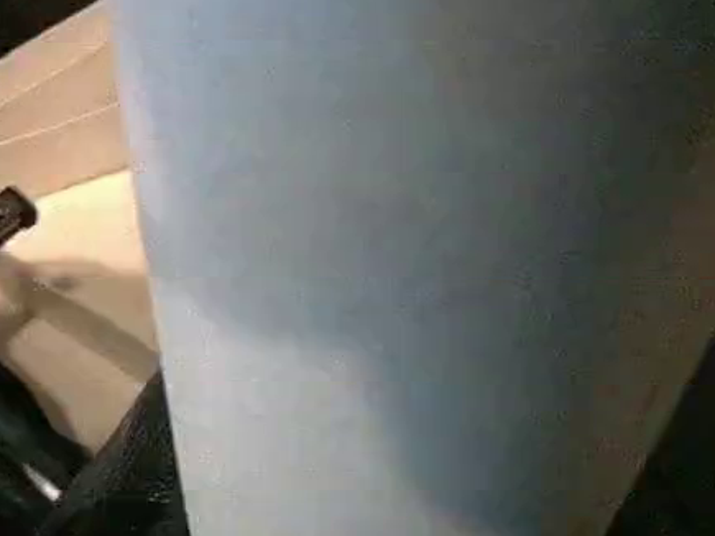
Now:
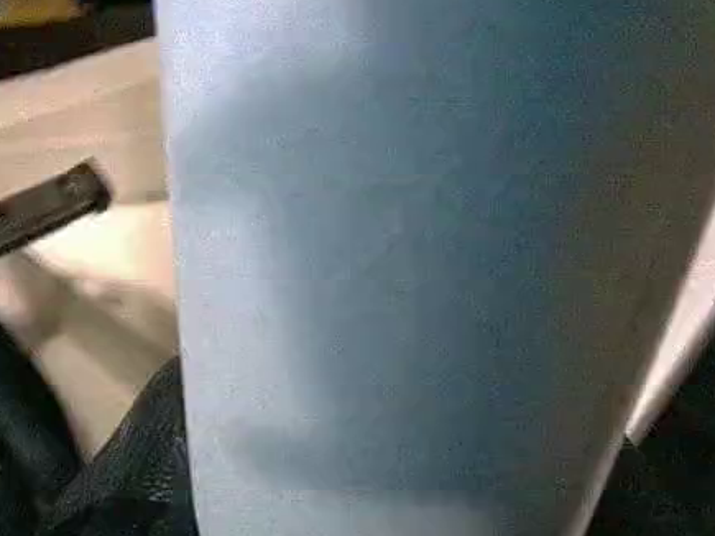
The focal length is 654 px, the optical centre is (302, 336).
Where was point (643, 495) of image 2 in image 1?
on the gripper
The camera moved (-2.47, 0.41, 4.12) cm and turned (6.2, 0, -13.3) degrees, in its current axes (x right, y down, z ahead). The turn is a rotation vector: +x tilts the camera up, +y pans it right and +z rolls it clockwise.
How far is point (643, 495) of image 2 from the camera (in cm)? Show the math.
Match in image 1: it moves with the camera, so can't triangulate
Estimated depth ≈ 7.1 cm
